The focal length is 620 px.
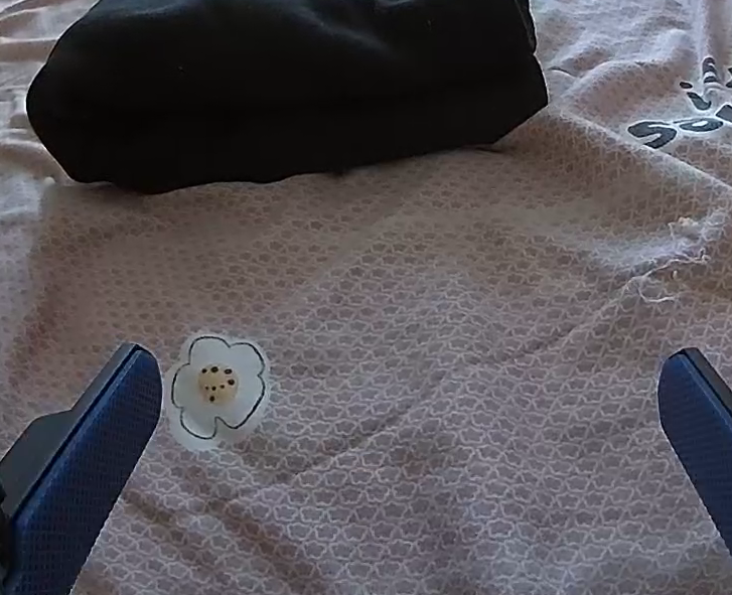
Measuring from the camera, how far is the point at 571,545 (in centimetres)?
11.9

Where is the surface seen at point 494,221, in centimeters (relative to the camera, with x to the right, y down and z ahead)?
(3.9, -2.2, 18.4)

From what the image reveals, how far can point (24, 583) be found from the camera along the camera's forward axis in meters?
0.064

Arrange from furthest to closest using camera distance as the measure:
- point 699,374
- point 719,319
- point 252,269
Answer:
point 252,269, point 719,319, point 699,374

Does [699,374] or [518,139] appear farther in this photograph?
[518,139]

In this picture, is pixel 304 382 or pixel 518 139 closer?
pixel 304 382

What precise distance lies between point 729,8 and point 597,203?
0.174 m

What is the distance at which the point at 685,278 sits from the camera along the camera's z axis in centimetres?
14.7

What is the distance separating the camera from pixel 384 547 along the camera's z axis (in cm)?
12.7

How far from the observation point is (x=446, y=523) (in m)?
0.128

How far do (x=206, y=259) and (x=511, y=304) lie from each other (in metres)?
0.097

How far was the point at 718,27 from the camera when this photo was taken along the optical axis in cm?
23.8

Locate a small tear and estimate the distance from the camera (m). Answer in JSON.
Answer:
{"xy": [683, 233], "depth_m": 0.154}

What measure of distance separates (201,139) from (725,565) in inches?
8.19

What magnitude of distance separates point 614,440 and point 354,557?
0.063 metres

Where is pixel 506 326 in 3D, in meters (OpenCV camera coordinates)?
(0.036, 0.008, 0.157)

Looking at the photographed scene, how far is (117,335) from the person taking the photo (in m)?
0.182

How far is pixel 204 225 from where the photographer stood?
0.679 feet
